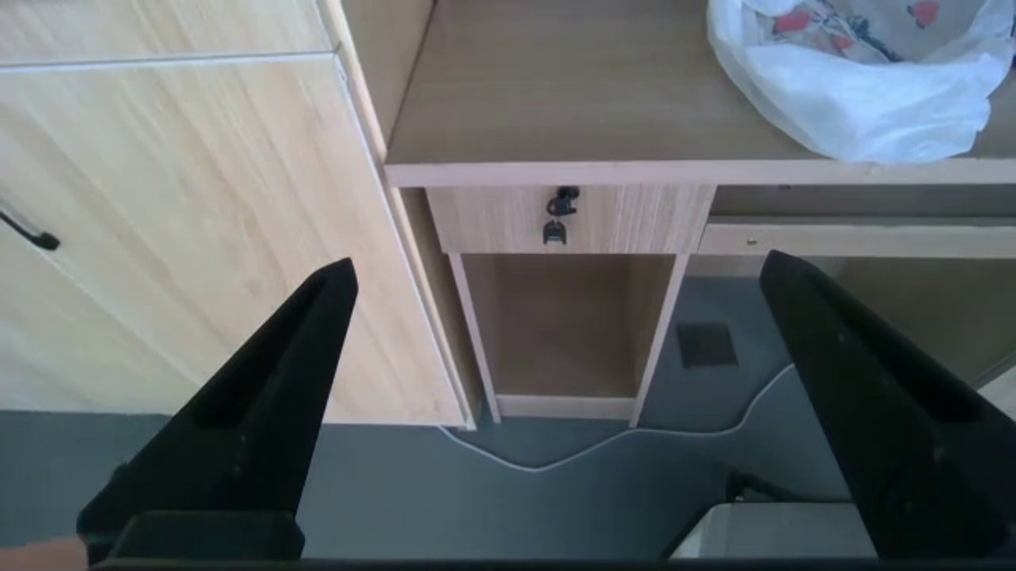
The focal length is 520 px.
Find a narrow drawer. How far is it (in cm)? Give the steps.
Location: (640, 219)
Edges: (436, 222), (705, 218)
Size in the image = sqrt((705 - 436)^2 + (222 - 218)^2) = 269 px
True size: about 29.4 cm
Distance = focal length * true size / size in the image = 520 * 29.4 / 269 = 56.8 cm
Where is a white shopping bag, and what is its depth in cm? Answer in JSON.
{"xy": [869, 73], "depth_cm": 45.1}
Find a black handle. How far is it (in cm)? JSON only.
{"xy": [43, 240], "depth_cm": 57.9}
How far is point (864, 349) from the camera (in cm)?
9.3
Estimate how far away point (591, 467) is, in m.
1.017
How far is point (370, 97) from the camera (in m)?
0.453
